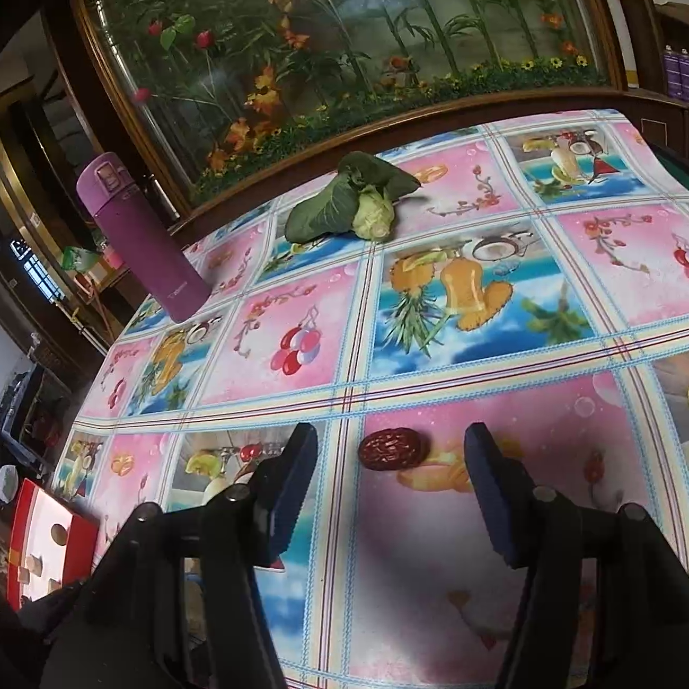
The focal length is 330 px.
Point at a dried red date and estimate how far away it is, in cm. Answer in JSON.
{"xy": [391, 448], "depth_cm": 12.9}
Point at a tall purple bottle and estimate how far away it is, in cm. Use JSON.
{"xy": [132, 213], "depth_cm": 24.2}
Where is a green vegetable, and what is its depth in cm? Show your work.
Pixel: (373, 221)
Edges: (357, 209), (394, 219)
Apparent span = √((394 - 357)² + (219 - 209)²) = 38 px
True span ≈ 3.2 cm
Distance = focal length × true span / apparent span = 330 × 3.2 / 38 = 27.8 cm
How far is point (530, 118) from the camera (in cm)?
28.9
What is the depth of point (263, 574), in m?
0.120
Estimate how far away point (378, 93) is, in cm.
86.3
